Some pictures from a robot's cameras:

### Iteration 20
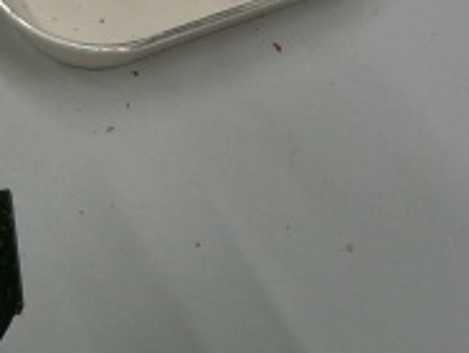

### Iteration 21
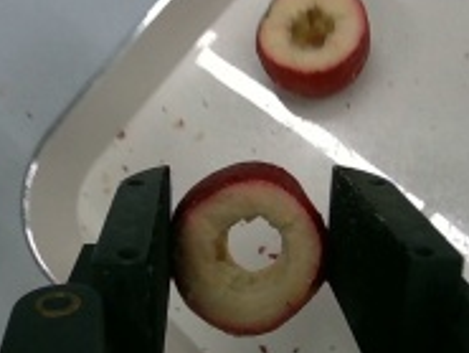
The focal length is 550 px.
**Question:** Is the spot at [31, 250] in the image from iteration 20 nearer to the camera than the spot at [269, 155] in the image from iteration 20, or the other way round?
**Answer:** Going with the spot at [31, 250] in the image from iteration 20.

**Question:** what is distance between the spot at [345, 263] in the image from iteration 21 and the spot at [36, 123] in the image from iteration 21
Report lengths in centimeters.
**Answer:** I'd say 12.5 centimetres.

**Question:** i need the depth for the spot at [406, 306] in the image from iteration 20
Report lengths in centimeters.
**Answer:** Close to 16.2 centimetres.

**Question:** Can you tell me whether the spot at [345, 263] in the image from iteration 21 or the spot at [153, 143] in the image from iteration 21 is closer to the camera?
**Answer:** The spot at [345, 263] in the image from iteration 21 is nearer.

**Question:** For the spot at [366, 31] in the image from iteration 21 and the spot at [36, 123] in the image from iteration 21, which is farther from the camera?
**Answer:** Probably the spot at [36, 123] in the image from iteration 21.

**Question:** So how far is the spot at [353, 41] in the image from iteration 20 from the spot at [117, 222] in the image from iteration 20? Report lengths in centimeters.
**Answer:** That's roughly 10.9 centimetres.

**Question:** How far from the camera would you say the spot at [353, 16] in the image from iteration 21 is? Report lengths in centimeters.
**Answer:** It's about 13.8 centimetres away.

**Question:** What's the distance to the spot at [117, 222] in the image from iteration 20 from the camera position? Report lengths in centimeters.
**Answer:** About 14.5 centimetres.

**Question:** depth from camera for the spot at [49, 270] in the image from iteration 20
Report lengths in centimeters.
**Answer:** About 13.4 centimetres from the camera.

